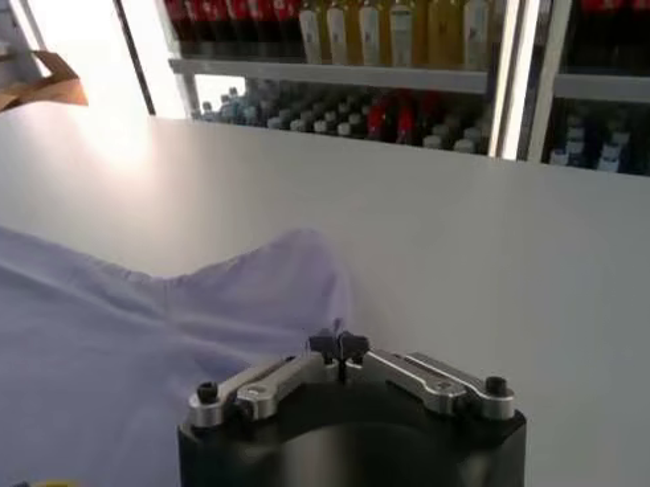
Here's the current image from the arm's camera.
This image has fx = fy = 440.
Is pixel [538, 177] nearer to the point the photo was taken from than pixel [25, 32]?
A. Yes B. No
A. Yes
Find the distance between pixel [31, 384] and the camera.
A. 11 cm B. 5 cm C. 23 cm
C. 23 cm
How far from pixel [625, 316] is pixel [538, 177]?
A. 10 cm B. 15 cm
B. 15 cm
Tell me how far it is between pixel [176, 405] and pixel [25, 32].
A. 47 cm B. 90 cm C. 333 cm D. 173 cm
C. 333 cm
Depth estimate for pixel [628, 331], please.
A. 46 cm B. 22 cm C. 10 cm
B. 22 cm
